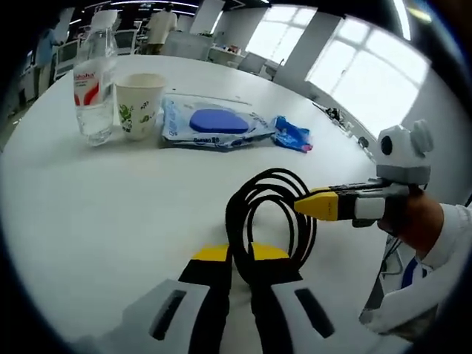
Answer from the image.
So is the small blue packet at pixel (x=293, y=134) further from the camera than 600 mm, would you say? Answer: No.
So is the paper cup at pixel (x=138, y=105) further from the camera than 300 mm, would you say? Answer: No.
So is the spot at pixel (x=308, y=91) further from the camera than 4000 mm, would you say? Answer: No.
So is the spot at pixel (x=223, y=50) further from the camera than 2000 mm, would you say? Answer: Yes.
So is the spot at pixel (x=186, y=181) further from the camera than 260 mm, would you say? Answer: No.
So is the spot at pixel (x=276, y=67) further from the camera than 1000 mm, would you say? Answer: Yes.
